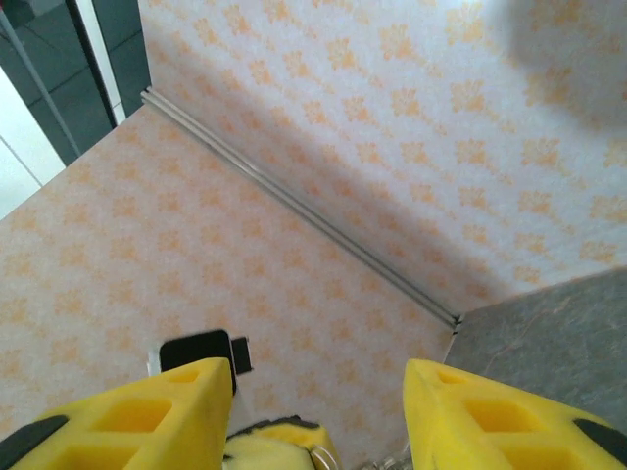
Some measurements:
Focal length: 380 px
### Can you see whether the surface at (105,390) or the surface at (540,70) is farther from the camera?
the surface at (105,390)

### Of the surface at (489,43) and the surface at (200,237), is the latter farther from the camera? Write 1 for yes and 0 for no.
1

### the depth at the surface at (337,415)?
824 mm

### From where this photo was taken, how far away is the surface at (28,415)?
680 mm

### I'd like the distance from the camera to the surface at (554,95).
452 mm

